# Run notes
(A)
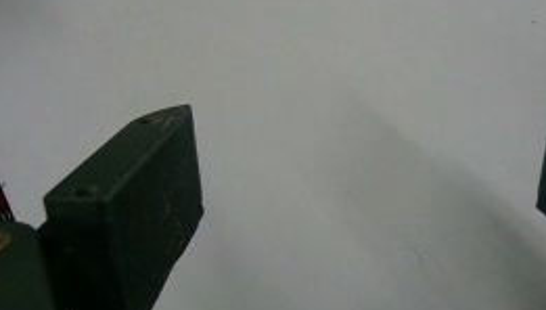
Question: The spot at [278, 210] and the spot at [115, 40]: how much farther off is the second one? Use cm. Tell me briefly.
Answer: The spot at [115, 40] sits 8 cm further back.

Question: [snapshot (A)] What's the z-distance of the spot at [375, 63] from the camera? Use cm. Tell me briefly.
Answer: Its depth is about 16 cm.

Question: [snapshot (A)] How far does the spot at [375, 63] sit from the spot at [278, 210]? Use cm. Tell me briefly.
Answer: ~6 cm

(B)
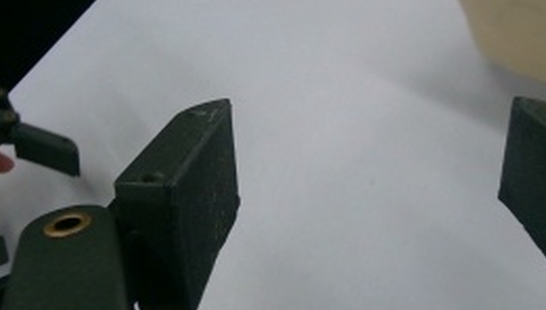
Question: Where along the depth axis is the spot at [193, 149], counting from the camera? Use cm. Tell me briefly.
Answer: Depth: 8 cm.

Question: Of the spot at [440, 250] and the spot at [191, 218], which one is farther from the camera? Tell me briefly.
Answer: The farther one is the spot at [440, 250].

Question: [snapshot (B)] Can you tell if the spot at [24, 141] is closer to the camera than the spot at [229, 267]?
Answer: No.

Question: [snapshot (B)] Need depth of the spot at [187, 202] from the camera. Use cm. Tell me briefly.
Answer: That's 8 cm.

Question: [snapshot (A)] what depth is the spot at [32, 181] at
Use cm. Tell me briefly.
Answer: It's roughly 21 cm from the lens.

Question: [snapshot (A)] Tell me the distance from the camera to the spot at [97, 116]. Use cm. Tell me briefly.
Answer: Maybe 21 cm.

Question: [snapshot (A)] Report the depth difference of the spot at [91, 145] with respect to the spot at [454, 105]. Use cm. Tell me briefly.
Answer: Just about 6 cm.

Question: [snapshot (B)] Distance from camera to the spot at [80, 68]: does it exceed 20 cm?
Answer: Yes.

